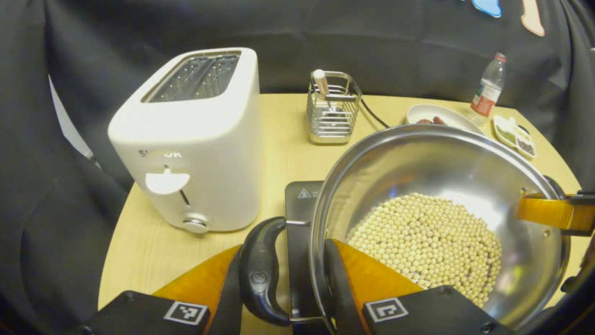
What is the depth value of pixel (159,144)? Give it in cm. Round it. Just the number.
15
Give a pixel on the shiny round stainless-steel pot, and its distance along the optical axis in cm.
(442,184), 24 centimetres
